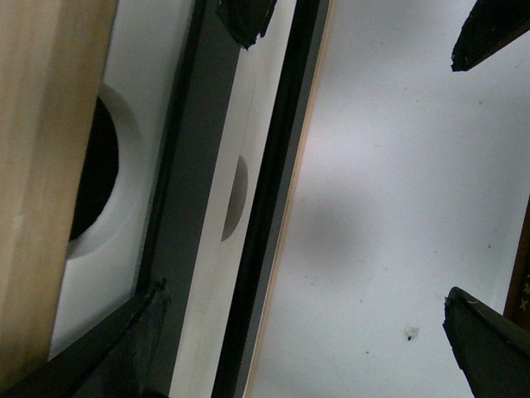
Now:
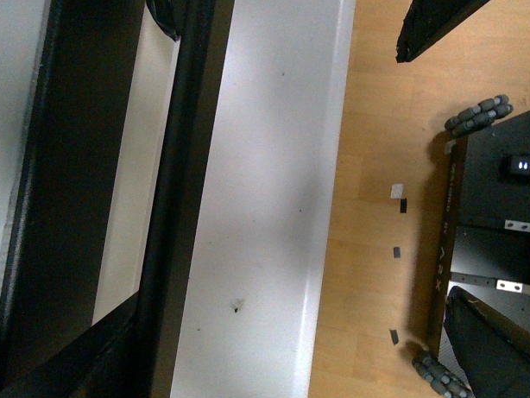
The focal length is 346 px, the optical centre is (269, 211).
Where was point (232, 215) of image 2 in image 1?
[412, 244]
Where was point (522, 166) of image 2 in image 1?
out of view
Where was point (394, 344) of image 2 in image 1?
hidden
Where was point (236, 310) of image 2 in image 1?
[409, 338]
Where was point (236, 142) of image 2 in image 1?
[420, 170]
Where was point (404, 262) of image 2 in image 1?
hidden
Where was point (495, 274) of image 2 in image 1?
out of view
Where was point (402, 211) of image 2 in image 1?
hidden
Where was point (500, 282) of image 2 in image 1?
out of view
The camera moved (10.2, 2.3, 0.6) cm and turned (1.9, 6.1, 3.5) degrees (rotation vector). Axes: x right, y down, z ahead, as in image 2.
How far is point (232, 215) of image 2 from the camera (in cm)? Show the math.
Match in image 1: (412, 244)
Lens distortion: small
Corrected for the turn = (412, 244) rotated by (-1.9, -6.1, -3.5) degrees = (373, 247)
Shift in x = 373 - 232 = 141 px
Pixels from centre = 373 - 269 = 104 px
Depth = (focal length · move right - pixels from centre · move ahead) / shift = (346 · 10.2 - 104 · 0.6) / 141 = (3529.2 - 62.4) / 141 = 3466.8 / 141 = 24.6 cm
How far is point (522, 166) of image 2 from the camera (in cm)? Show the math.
Match in image 1: out of view, so can't triangulate
Estimated depth ≈ 74.3 cm
